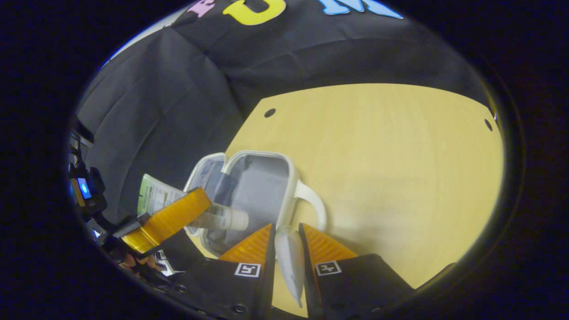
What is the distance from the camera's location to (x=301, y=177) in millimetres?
322

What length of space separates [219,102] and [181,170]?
1.923 ft

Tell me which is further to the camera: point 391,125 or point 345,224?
point 391,125

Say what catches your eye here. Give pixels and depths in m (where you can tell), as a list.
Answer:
- suitcase (256, 186): 0.349 m
- wooden table (381, 155): 0.252 m
- pale grey tube (289, 265)
- white handle (315, 200): 0.231 m

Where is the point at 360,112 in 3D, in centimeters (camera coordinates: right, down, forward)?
(20.4, -14.7, 34.2)

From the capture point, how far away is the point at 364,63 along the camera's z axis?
0.444 metres

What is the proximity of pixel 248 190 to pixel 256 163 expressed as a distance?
8.1 cm

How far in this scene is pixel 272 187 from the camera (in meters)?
0.328

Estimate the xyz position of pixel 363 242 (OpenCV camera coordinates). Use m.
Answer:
(0.131, 0.154, 0.181)

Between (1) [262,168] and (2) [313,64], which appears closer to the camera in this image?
(1) [262,168]

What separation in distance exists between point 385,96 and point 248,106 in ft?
3.138

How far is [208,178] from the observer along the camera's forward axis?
1.313 feet

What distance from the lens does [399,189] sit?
19.9 centimetres

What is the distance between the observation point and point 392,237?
0.519 ft

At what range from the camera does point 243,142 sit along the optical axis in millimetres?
521

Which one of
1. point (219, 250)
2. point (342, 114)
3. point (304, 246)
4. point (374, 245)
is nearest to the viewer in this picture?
point (304, 246)

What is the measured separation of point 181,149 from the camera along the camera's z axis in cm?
79.3

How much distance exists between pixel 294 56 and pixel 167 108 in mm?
856
